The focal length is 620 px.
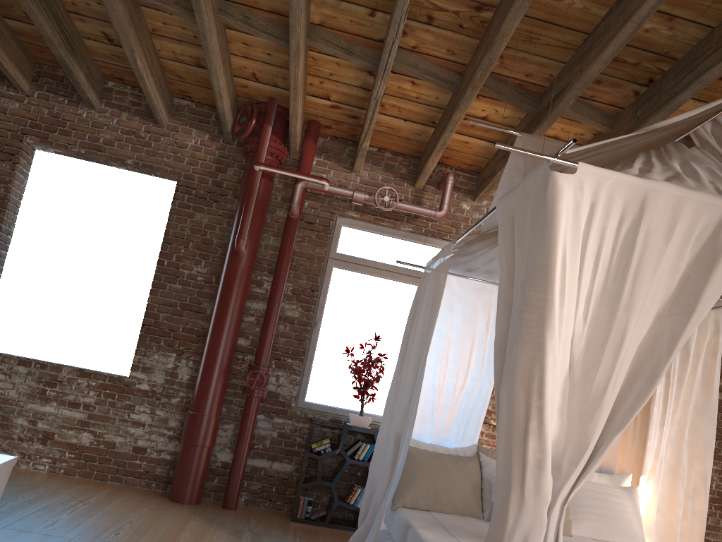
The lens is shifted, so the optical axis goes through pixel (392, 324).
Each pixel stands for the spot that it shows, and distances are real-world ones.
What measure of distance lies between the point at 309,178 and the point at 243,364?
1.69 meters

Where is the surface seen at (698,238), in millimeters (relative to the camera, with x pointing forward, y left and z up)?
(2310, -1136, 322)

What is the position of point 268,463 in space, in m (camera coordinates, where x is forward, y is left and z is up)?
(5.38, 1.07, -1.20)

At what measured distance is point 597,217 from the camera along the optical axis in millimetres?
2230

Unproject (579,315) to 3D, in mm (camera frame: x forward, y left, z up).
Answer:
(2234, -675, 32)

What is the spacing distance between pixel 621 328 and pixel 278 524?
3.56m

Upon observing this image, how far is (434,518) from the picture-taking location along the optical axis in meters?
3.72

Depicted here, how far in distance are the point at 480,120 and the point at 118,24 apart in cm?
266

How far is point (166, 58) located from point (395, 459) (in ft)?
11.8

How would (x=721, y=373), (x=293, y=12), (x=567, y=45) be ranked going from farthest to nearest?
(x=721, y=373)
(x=567, y=45)
(x=293, y=12)

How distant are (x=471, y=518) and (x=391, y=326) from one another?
7.41ft

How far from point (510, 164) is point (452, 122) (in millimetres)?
1241

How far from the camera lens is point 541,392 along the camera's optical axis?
2.11 metres

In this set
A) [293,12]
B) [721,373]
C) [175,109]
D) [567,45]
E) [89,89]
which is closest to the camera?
[293,12]

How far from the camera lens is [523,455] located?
213 centimetres

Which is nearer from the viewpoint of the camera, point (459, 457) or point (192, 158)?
point (459, 457)

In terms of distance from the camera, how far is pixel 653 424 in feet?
14.9

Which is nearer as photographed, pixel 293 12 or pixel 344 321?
pixel 293 12

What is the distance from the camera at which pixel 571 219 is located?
7.23ft

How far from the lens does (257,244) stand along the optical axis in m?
5.30

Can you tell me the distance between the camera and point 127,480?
5.20m

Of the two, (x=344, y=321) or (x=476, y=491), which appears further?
(x=344, y=321)

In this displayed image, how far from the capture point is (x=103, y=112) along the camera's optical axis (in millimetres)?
5426
